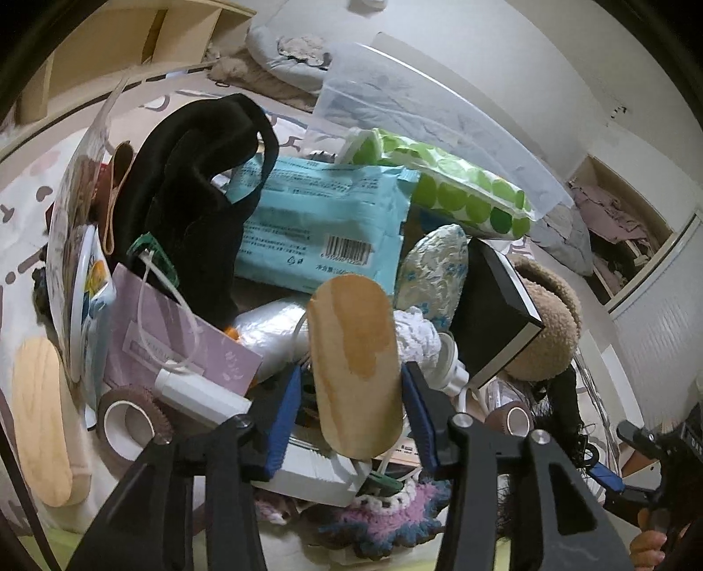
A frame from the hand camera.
Which side of the teal wipes pack @ (323, 221) is the inner side, facing the green dotted tissue pack @ (457, 189), in the image, left or right?
(1) left
(2) right

2

If a scanner swept across the photo starting from its left edge, which would it reach first, the green dotted tissue pack @ (457, 189) or the teal wipes pack @ (323, 221)?
(1) the teal wipes pack
(2) the green dotted tissue pack

1

